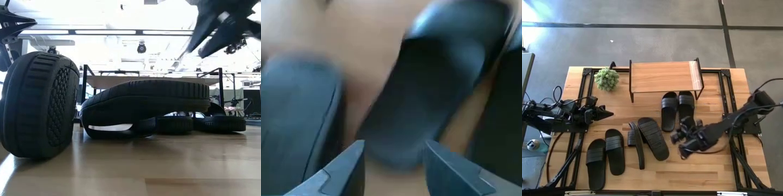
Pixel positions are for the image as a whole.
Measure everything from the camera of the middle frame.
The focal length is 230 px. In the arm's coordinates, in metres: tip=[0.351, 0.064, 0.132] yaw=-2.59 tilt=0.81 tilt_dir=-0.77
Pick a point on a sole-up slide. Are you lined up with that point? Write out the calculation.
Sole-up slide: pixel (286, 124)
Where the gripper would land if lowered vertically: (420, 183)
Offset right in the image ~ -0.122 m
Offset up in the image ~ 0.052 m
Image right, in the arm's axes = (cos(yaw), sin(yaw)) = (cos(-2.59), sin(-2.59)) = (-0.852, -0.524)
Image up, in the arm's axes = (-sin(yaw), cos(yaw)) = (0.524, -0.852)
Move = offset right * image right + offset up * image up = -0.122 * (-0.852, -0.524) + 0.052 * (0.524, -0.852) = (0.131, 0.020) m
Target = tip + move = (0.351, 0.064) + (0.131, 0.020) = (0.482, 0.084) m
Length of the move = sqrt(0.131**2 + 0.020**2) = 0.133 m
Lined up (within 0.02 m)? 0.133 >= 0.02, so no
